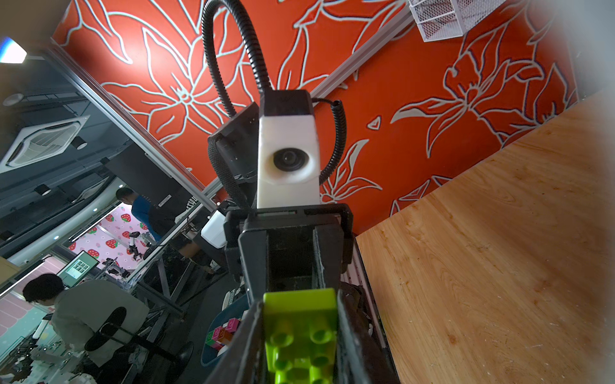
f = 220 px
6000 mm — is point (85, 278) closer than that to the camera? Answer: Yes.
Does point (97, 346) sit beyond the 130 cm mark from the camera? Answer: Yes.
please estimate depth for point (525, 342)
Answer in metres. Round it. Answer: Around 0.33 m.
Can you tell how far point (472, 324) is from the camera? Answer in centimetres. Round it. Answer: Around 38 cm.
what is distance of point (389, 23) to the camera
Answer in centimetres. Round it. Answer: Around 51 cm.
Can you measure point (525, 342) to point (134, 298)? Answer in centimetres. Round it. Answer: Around 289 cm.
